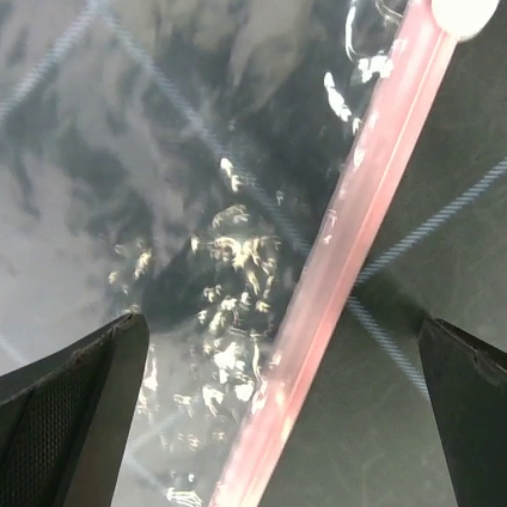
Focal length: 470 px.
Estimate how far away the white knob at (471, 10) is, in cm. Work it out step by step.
Actual size ≈ 1.6 cm
Edges: (432, 10), (494, 10)
Apparent size = 494 - 432 = 62 px
Distance = focal length * actual size / apparent size = 470 * 1.6 / 62 = 12.1 cm
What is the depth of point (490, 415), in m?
0.098
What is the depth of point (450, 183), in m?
0.138
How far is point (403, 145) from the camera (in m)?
0.135
